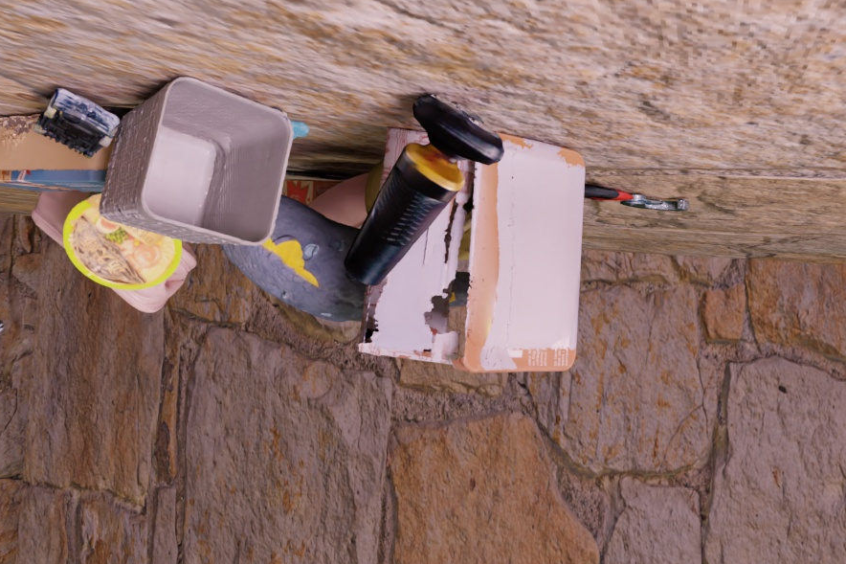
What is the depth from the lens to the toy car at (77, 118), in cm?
62.2
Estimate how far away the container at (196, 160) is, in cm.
59.0
